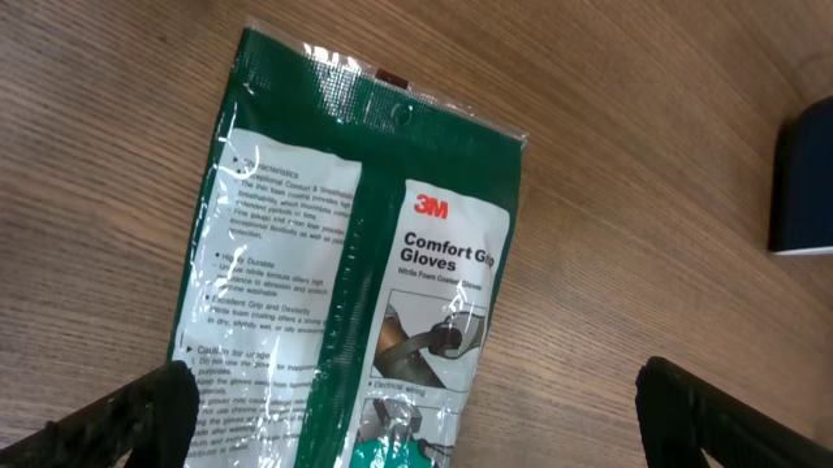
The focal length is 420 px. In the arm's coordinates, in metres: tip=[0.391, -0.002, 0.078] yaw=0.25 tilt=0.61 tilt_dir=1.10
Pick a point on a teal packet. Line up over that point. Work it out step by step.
Teal packet: at (357, 207)
Where the gripper would land: (329, 316)
Error right in the picture ≈ 0.011 m
Error up in the picture ≈ 0.044 m
Picture right, in the arm's axes = (cos(yaw), sin(yaw)) = (cos(0.25), sin(0.25)) = (0.969, 0.247)
Picture up, in the arm's axes = (-sin(yaw), cos(yaw)) = (-0.247, 0.969)
Move = error right × picture right + error up × picture up = 0.011 × (0.969, 0.247) + 0.044 × (-0.247, 0.969) = (0.000, 0.045) m
Goal = tip + move = (0.391, -0.002) + (0.000, 0.045) = (0.391, 0.043) m
Distance to move = √(0.000² + 0.045²) = 0.045 m
Lined up already (within 0.02 m)? 0.045 ≥ 0.02, so no
